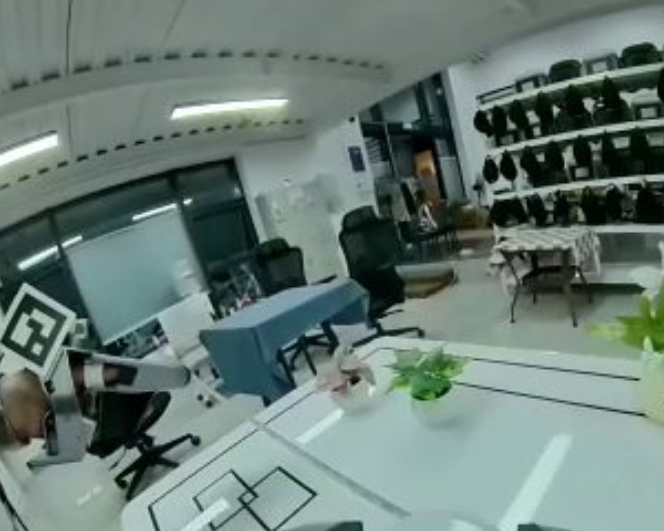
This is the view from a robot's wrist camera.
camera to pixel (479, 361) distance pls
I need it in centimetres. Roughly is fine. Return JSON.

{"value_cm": 49}

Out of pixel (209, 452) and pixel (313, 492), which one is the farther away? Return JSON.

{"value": "pixel (209, 452)"}

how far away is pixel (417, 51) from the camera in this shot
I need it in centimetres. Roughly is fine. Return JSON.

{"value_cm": 377}

